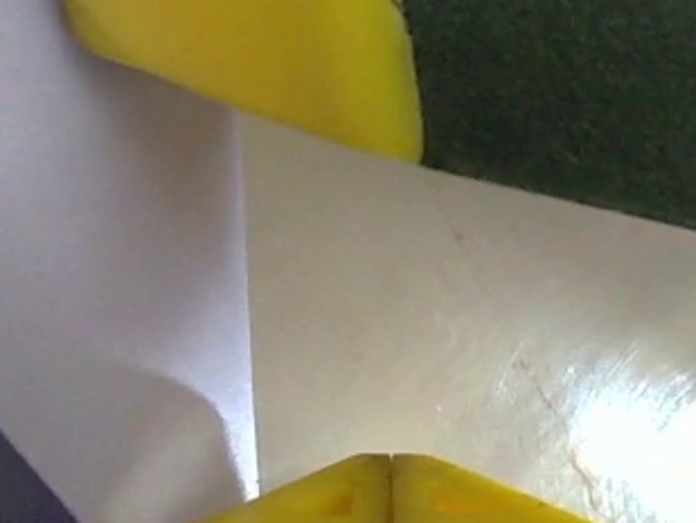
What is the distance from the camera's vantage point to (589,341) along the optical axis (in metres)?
0.144

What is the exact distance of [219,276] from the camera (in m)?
0.097

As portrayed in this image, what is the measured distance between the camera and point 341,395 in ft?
0.366

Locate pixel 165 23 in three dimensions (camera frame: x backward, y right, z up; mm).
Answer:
(-66, -14, 18)

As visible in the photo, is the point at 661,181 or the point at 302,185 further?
the point at 302,185

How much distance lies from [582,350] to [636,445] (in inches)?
1.09

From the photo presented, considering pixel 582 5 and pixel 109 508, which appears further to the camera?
pixel 109 508

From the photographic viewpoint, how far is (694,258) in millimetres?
162

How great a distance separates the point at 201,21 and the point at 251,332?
4.6cm

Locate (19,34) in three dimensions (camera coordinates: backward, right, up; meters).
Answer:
(-0.078, -0.029, 0.020)

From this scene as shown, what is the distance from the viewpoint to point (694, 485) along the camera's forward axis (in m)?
0.176

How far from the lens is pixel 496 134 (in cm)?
5.3

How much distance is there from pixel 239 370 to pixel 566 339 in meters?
0.061

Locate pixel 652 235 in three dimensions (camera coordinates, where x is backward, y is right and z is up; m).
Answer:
(-0.151, 0.052, 0.005)

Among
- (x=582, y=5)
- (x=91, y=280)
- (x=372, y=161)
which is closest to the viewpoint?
(x=582, y=5)

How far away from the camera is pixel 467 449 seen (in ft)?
0.423

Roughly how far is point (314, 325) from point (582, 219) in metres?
0.053

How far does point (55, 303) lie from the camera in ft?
0.281

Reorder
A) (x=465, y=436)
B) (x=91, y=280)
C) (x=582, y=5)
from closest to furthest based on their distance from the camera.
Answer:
(x=582, y=5)
(x=91, y=280)
(x=465, y=436)

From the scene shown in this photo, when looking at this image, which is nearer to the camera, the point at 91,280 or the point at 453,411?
the point at 91,280

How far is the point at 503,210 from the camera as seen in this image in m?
0.125

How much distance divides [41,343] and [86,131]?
0.067 feet
